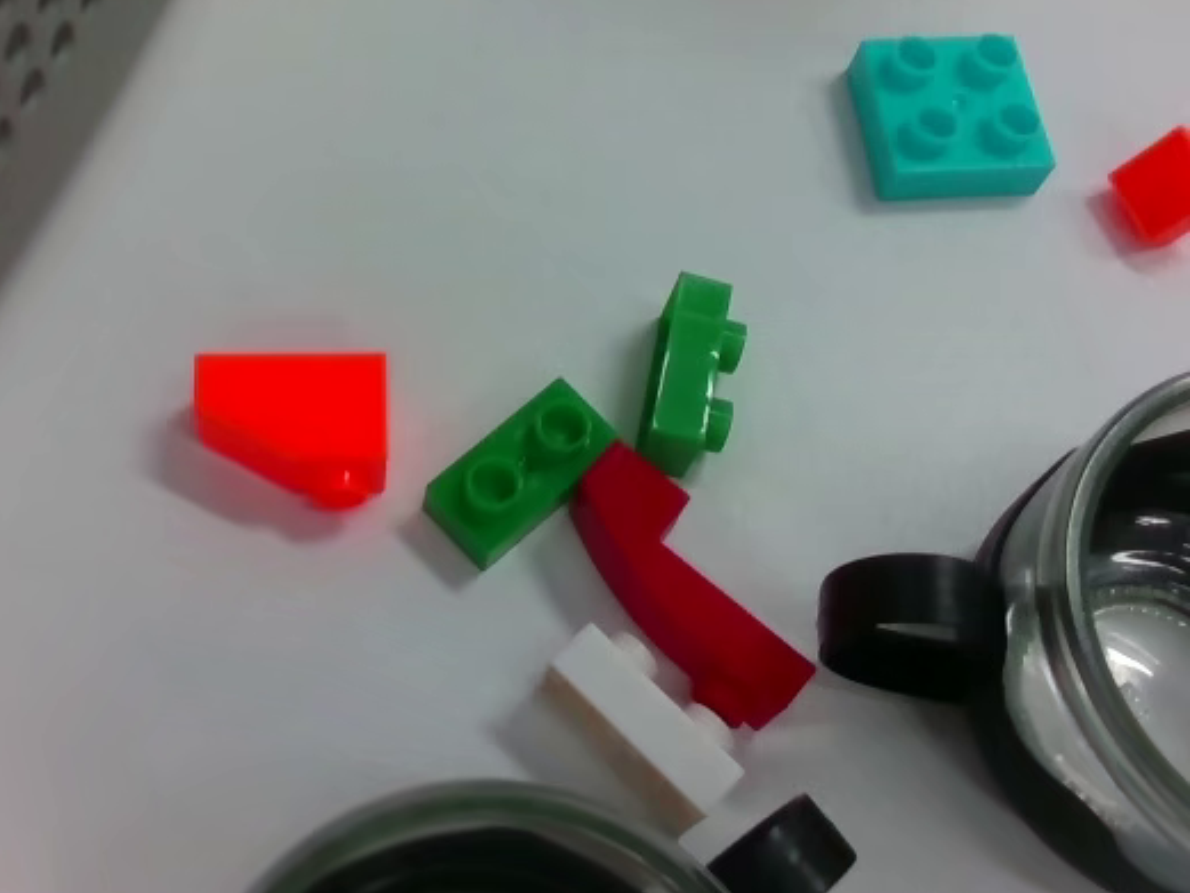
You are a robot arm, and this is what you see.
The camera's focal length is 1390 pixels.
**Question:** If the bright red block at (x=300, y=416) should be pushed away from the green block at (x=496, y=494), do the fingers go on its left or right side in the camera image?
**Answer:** right

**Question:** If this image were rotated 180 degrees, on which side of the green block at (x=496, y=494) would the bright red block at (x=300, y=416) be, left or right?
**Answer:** right

